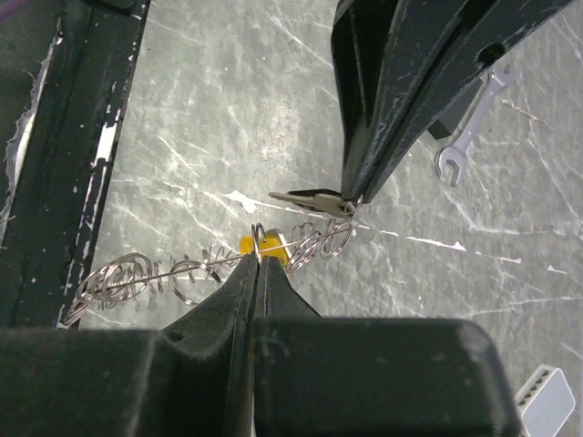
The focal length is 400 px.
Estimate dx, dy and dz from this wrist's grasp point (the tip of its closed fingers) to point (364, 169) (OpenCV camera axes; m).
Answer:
(0.042, -0.038, 0.018)

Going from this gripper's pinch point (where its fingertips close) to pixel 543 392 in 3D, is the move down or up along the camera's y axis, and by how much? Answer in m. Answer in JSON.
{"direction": "down", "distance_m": 0.216}

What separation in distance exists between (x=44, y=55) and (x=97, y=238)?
0.155 m

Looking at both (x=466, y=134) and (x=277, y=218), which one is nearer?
(x=277, y=218)

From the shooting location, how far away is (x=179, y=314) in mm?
351

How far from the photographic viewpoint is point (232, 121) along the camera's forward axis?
387 millimetres

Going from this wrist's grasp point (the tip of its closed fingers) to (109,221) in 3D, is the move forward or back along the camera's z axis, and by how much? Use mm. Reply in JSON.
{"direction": "forward", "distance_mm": 182}

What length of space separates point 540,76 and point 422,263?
0.383 m

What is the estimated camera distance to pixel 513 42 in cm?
12.6

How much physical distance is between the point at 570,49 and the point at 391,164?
70.3 cm

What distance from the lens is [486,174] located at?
548mm

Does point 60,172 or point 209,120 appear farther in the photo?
point 209,120

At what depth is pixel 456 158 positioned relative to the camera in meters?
0.513

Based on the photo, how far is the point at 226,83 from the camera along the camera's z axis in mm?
386

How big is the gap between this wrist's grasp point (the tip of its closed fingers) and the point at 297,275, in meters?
0.262

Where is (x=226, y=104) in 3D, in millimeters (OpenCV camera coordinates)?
(-64, -112, 385)

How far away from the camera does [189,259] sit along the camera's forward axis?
35.9 cm

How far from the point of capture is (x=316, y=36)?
43.8cm

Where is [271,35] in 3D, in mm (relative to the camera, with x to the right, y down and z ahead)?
(-22, -193, 412)

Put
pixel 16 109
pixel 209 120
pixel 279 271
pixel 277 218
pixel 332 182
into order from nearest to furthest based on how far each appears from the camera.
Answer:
1. pixel 279 271
2. pixel 16 109
3. pixel 209 120
4. pixel 277 218
5. pixel 332 182

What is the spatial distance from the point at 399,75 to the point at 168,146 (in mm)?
267

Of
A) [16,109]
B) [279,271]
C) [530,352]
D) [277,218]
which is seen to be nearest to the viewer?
[279,271]

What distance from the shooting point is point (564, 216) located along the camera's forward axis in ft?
2.040

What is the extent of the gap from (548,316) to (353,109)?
0.571 metres

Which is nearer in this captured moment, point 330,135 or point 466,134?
point 330,135

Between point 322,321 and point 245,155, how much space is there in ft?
1.204

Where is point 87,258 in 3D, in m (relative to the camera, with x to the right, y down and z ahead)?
(-0.169, 0.033, 0.321)
